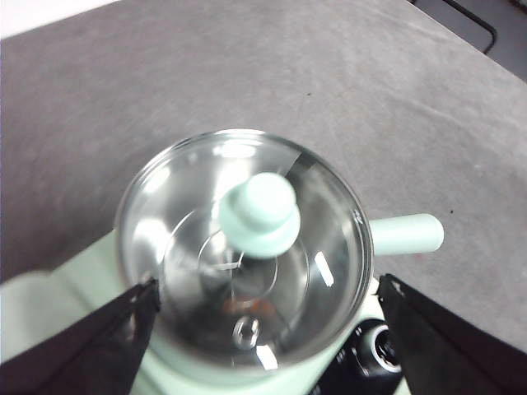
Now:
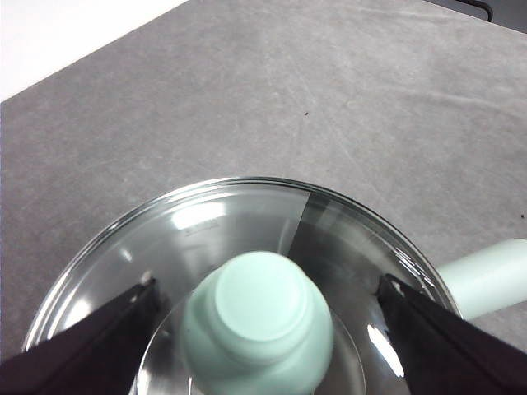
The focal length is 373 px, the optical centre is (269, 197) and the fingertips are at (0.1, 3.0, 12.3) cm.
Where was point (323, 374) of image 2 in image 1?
[289, 245]
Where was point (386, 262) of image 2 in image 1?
[338, 208]
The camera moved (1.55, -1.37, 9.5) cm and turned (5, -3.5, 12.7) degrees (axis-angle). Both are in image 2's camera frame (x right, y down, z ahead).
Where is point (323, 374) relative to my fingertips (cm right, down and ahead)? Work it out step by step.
In image 1: (289, 245)
Lens distortion: small
Without the rotation = (289, 245) rotated by (-5, 3.5, -12.7) degrees = (326, 270)
Parallax in y = 270 - 374 = -104 px
Pixels from centre = 270 - 197 = 73 px
Depth = (focal length * move down - pixels from centre * move ahead) / parallax = (373 * (-1.37) - 73 * 9.5) / (-104) = (-511.01 - 693.5) / (-104) = -1204.51 / (-104) = 11.6 cm
Right of the camera = (x - centre x) * depth / focal length = (323 - 269) * 11.6 / 373 = 1.7 cm
Down from the camera = (y - centre y) * depth / focal length = (374 - 197) * 11.6 / 373 = 5.5 cm
From the fingertips = (right, down, depth) - fingertips = (1.7, 5.5, 11.6) - (0.1, 3.0, 12.3) = (1.6, 2.5, -0.7) cm
If I closed now, would that point be between the fingertips? no
